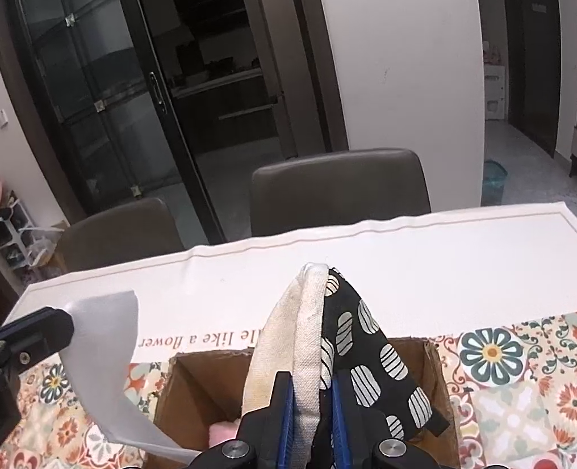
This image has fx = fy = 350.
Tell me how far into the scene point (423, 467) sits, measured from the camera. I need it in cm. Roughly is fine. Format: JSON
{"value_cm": 6}
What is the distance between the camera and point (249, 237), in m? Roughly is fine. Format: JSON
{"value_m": 2.12}
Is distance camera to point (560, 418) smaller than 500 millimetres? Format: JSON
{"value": true}
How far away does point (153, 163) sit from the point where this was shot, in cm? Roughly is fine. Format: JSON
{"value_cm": 171}
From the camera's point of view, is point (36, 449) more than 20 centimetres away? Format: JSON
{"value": true}
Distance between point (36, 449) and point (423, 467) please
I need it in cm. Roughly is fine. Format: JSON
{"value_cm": 65}
